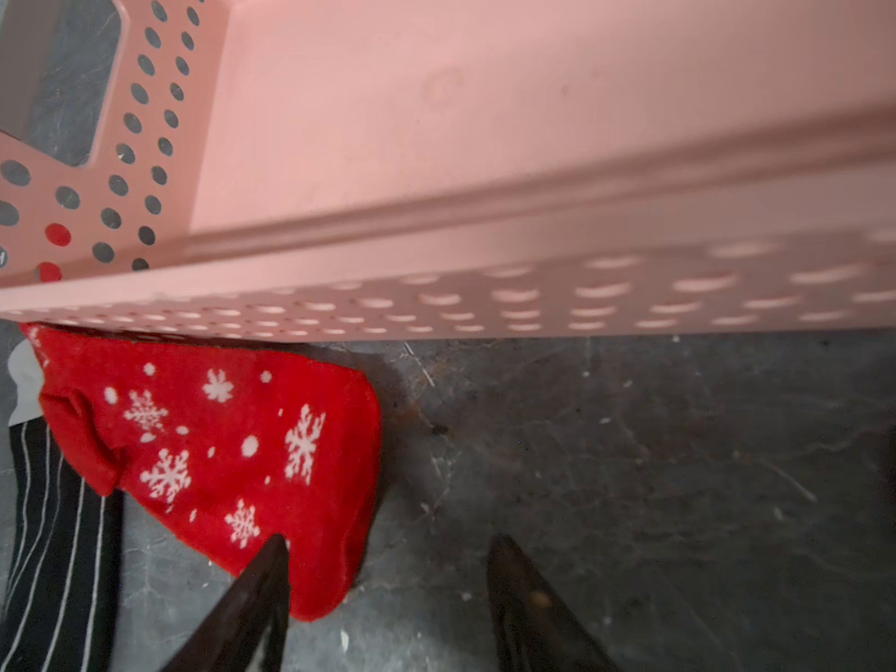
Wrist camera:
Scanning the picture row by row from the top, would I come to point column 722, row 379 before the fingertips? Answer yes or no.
yes
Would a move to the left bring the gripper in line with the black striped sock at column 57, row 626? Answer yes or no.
yes
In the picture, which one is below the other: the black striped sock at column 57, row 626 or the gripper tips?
the black striped sock at column 57, row 626
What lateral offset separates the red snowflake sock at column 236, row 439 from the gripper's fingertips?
6.1 cm to the left
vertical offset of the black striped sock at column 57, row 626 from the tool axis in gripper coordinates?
8.6 cm down
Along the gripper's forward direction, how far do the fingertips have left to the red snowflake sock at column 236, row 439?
approx. 4.8 cm
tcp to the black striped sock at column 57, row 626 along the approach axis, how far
approx. 2.8 cm
